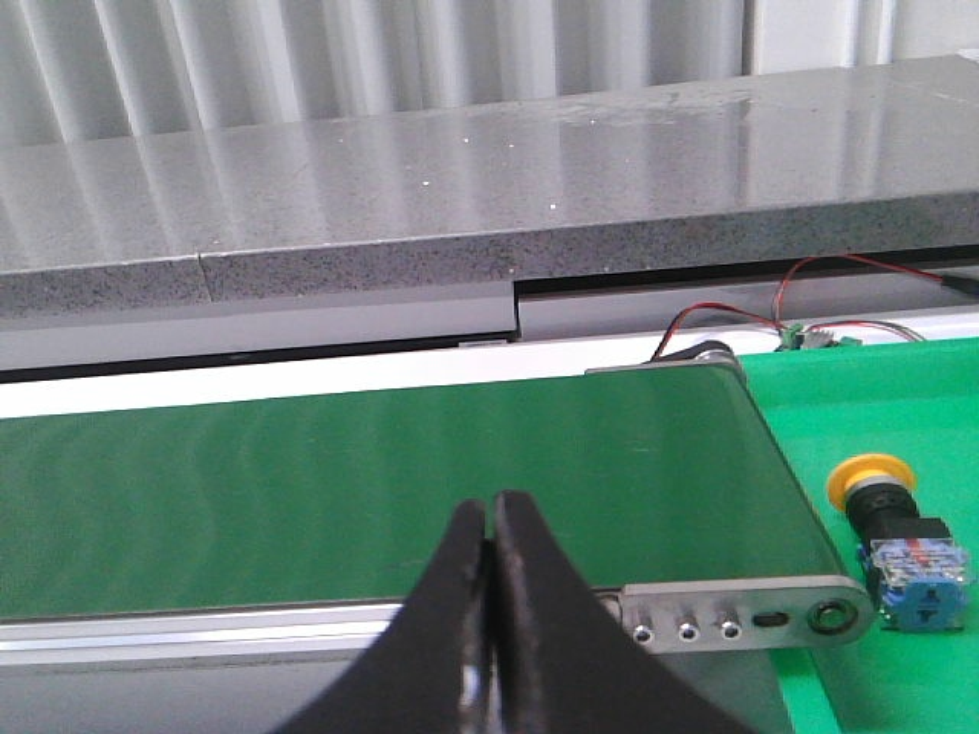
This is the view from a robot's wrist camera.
Operator: Turn the picture a full 360 degrees. Is the green conveyor belt at pixel (367,491) now to the right or left of the button at pixel (898,543)?
Robot: left
Operator: If you number the objects in this photo along a horizontal line so that the button at pixel (898,543) gets a larger number than the green conveyor belt at pixel (367,491), do you start counting from the right or left?
Robot: left
